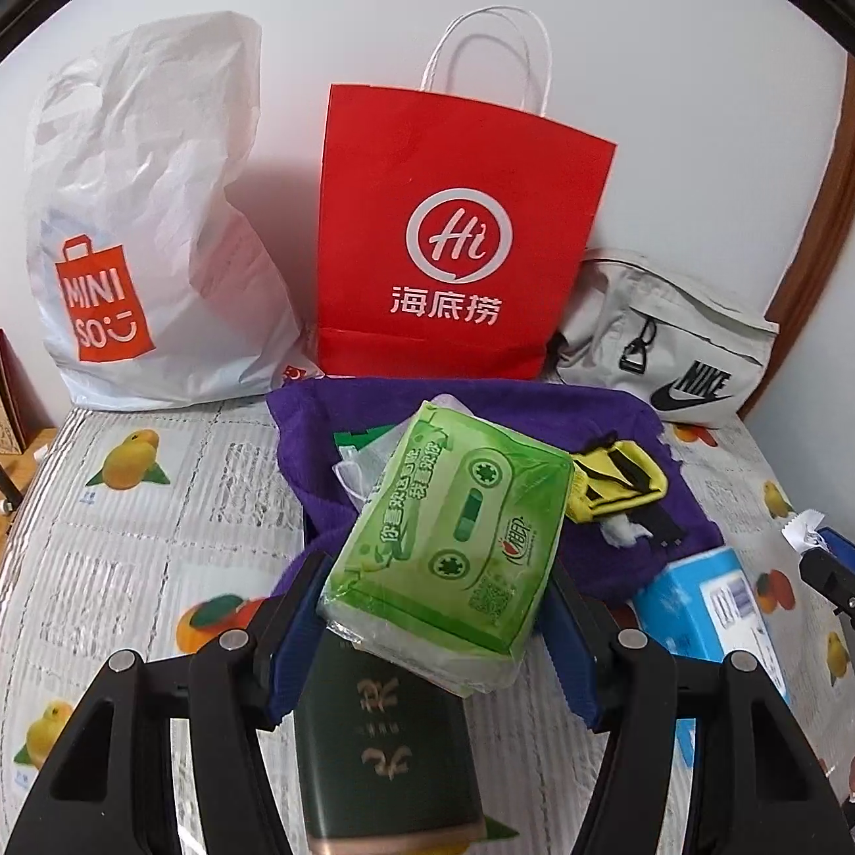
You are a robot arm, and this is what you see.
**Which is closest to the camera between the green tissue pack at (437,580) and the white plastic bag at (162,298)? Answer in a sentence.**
Of the green tissue pack at (437,580) and the white plastic bag at (162,298), nearest the camera position is the green tissue pack.

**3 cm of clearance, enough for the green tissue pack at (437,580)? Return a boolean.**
false

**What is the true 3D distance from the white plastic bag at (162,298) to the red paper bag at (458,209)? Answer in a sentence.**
The distance from the white plastic bag at (162,298) to the red paper bag at (458,209) is 22.7 cm.

